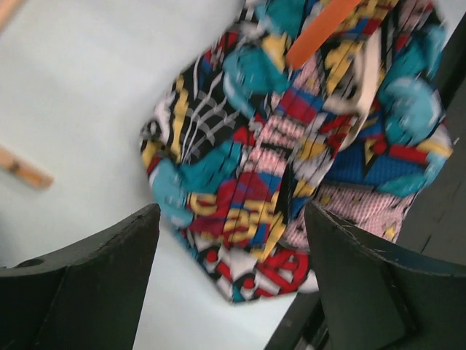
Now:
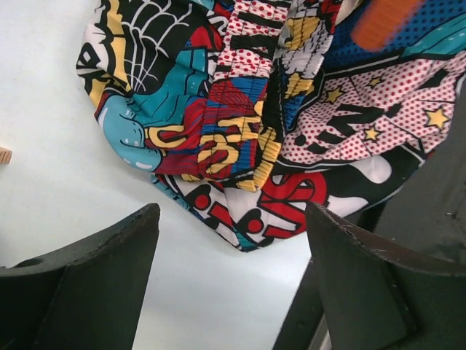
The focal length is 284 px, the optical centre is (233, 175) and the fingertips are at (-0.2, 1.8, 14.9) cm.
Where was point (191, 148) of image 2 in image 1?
[220, 218]
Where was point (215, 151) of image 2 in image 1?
[239, 225]
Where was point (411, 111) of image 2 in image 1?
[376, 224]
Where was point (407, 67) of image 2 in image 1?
[378, 196]
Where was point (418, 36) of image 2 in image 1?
[386, 178]
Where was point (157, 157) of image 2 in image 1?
[190, 216]
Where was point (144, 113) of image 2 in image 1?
[186, 180]
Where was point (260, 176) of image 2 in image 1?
[266, 250]
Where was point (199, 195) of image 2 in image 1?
[210, 250]
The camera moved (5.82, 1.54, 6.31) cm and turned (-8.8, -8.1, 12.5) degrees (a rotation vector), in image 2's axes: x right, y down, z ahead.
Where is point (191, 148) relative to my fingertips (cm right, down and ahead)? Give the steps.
In image 1: (220, 218)
Lens distortion: small
Without the rotation = (220, 218) rotated by (8.8, 8.1, -12.5) degrees = (265, 172)
Parallax in x = 265 − 191 = 74 px
Pixels from centre = 265 − 233 = 32 px
Depth = (focal length × move right − pixels from centre × move ahead) / parallax = (284 × 5.82 − 32 × 6.31) / 74 = (1652.88 − 201.92) / 74 = 1450.96 / 74 = 19.6 cm
Right of the camera = (x − centre x) × depth / focal length = (191 − 233) × 19.6 / 284 = -2.9 cm
Down from the camera = (y − centre y) × depth / focal length = (148 − 175) × 19.6 / 284 = -1.9 cm
From the fingertips = (right, down, depth) − fingertips = (-2.9, -1.9, 19.6) − (-0.2, 1.8, 14.9) = (-2.7, -3.7, 4.7) cm
Between the fingers? no
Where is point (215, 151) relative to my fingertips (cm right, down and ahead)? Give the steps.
In image 1: (239, 225)
Lens distortion: small
Without the rotation = (239, 225) rotated by (8.8, 8.1, -12.5) degrees = (285, 175)
Parallax in x = 285 − 215 = 70 px
Pixels from centre = 285 − 233 = 52 px
Depth = (focal length × move right − pixels from centre × move ahead) / parallax = (284 × 5.82 − 52 × 6.31) / 70 = (1652.88 − 328.12) / 70 = 1324.76 / 70 = 18.9 cm
Right of the camera = (x − centre x) × depth / focal length = (215 − 233) × 18.9 / 284 = -1.2 cm
Down from the camera = (y − centre y) × depth / focal length = (151 − 175) × 18.9 / 284 = -1.6 cm
From the fingertips = (right, down, depth) − fingertips = (-1.2, -1.6, 18.9) − (-0.2, 1.8, 14.9) = (-1.0, -3.4, 4.0) cm
Between the fingers? no
